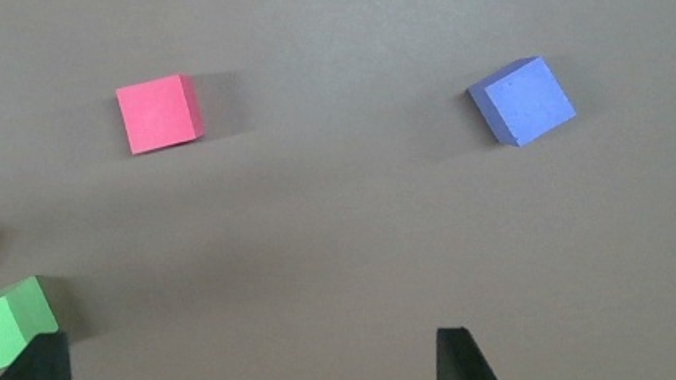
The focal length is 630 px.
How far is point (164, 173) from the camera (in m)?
0.613
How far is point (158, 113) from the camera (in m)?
0.549
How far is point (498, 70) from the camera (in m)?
0.604
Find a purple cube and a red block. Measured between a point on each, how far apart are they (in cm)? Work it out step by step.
Purple cube: at (523, 102), depth ~ 54.6 cm
Red block: at (161, 116), depth ~ 54.9 cm
Difference across the image ~ 31.9 cm
Depth difference = 54.9 - 54.6 = 0.3 cm
Total distance = sqrt(difference across the image**2 + depth difference**2) = sqrt(31.9**2 + 0.3**2) = 31.9 cm
